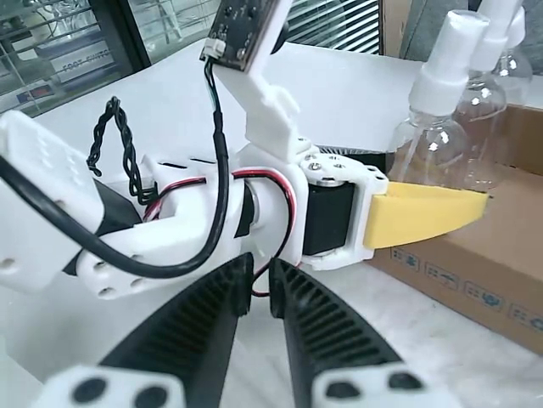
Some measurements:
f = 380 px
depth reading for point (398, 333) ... 22.5 cm
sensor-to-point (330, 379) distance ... 7.7 cm
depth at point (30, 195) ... 9.9 cm
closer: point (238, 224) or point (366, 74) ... point (238, 224)
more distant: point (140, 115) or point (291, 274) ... point (140, 115)
